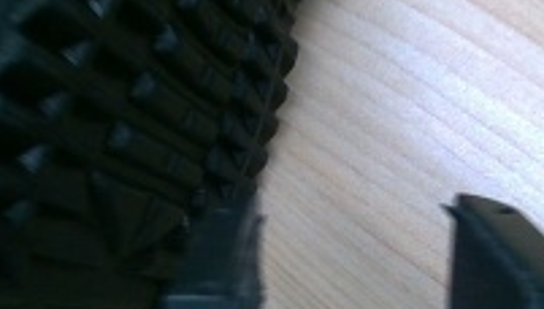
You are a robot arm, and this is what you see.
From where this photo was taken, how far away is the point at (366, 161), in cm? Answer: That's 16.9 cm.
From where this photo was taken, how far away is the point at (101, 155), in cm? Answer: That's 11.1 cm.
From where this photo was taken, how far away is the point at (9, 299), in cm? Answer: That's 10.2 cm.
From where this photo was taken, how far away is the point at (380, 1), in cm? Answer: That's 18.4 cm.
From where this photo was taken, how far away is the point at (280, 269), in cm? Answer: That's 16.3 cm.
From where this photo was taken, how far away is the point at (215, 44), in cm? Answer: That's 13.1 cm.
